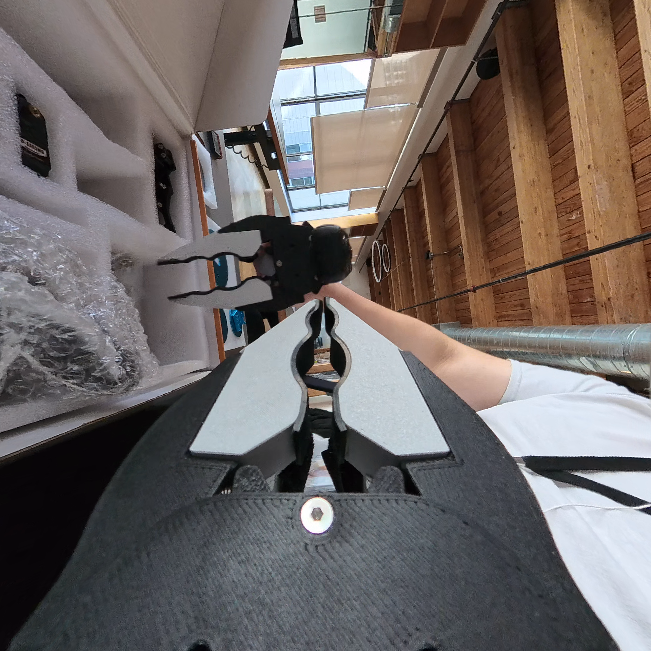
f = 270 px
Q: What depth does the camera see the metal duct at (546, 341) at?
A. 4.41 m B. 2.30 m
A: B.
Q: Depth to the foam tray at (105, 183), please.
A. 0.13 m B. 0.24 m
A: B.
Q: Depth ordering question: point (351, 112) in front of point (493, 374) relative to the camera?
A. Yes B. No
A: B.
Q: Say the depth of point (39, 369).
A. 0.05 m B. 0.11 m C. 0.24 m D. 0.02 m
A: B.
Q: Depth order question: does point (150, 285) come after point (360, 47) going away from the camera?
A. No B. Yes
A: A.
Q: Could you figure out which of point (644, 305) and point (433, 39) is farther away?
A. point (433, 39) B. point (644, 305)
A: A.
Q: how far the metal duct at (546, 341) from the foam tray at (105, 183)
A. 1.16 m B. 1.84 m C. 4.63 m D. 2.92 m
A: D.
